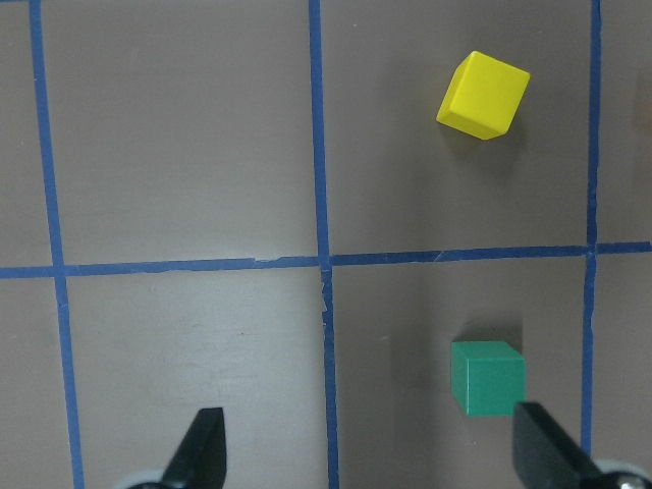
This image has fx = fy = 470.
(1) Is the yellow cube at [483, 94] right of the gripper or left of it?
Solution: right
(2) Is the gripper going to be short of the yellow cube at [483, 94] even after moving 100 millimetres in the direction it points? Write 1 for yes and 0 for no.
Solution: 1
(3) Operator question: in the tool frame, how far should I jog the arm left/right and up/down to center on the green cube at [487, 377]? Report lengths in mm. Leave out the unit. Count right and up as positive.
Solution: [118, -75]
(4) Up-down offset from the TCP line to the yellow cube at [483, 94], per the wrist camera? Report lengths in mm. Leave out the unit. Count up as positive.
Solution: 152
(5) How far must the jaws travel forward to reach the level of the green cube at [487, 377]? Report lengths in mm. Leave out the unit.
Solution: 222
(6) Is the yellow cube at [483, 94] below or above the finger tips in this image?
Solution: above
